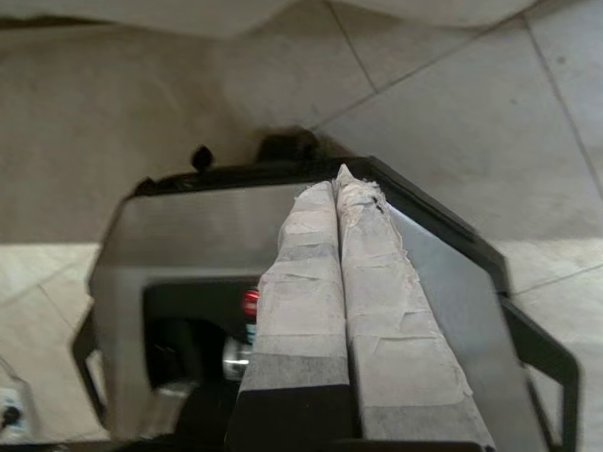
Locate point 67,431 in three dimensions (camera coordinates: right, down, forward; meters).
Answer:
(-0.536, 0.470, 1.119)

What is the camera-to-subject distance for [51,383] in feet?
3.485

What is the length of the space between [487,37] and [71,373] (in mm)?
987

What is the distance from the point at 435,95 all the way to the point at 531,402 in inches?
14.25

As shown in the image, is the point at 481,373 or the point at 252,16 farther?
the point at 481,373

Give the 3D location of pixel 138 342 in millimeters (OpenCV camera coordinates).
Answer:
(-188, 134, 567)

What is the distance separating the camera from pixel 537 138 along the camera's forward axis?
59.7 centimetres

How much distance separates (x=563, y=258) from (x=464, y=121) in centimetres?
22.7

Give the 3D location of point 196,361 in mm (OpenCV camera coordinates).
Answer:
(-119, 154, 559)

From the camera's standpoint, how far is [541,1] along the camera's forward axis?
53.7 cm

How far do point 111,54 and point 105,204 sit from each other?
0.799 ft

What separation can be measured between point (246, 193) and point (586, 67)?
0.414 m

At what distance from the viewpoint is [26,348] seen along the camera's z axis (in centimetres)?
103.1

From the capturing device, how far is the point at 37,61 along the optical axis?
735 mm

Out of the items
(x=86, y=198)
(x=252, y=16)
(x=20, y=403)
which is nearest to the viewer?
(x=252, y=16)

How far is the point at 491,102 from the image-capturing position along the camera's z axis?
0.595 metres

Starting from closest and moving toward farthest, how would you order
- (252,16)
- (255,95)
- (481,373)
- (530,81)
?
(252,16), (481,373), (530,81), (255,95)

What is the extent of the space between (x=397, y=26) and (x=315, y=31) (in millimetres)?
100

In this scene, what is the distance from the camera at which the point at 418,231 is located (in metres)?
0.418

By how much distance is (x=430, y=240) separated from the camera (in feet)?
1.383

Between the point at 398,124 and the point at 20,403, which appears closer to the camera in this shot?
the point at 398,124

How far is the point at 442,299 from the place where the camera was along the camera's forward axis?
1.432ft

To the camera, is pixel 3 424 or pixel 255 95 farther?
pixel 3 424
